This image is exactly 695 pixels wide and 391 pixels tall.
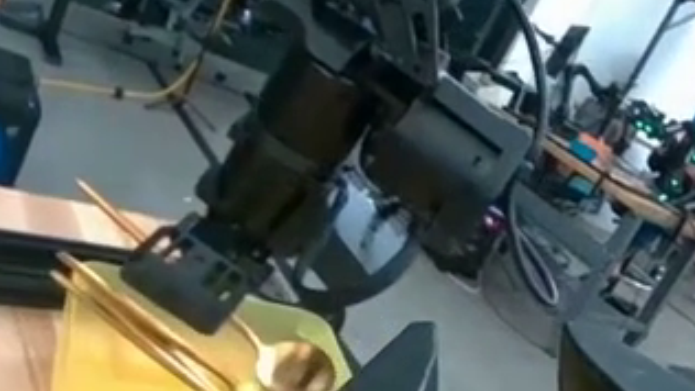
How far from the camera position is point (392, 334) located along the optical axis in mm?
2782

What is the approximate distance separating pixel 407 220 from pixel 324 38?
0.11 metres

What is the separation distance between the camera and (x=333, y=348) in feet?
1.80

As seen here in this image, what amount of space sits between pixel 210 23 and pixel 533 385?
294.4cm

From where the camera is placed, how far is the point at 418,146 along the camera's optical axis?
36.6cm

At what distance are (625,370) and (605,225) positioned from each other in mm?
3699

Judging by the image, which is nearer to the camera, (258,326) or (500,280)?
(258,326)

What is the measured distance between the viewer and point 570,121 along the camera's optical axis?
396.2cm

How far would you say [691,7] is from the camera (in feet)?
12.59

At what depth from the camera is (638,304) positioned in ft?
11.68

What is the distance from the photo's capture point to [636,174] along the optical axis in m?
3.44

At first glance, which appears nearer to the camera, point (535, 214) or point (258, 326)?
point (258, 326)

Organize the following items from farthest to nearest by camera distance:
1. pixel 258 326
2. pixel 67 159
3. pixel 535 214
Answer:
pixel 535 214
pixel 67 159
pixel 258 326

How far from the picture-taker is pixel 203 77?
496.4 centimetres

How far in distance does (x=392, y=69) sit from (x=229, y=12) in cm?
417.5

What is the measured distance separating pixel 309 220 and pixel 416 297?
289.8cm

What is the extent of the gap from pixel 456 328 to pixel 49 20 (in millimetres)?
2845

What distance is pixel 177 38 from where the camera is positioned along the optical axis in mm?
4732

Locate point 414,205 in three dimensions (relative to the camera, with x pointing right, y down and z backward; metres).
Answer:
(0.037, 0.005, -0.384)

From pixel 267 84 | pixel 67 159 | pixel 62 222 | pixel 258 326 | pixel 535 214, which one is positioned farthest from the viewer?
pixel 535 214

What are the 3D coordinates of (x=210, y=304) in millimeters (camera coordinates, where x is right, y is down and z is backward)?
(-68, 55, -372)

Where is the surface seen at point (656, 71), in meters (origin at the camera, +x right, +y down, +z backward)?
(1.804, -0.730, -4.012)

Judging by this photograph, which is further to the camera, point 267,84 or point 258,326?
point 258,326
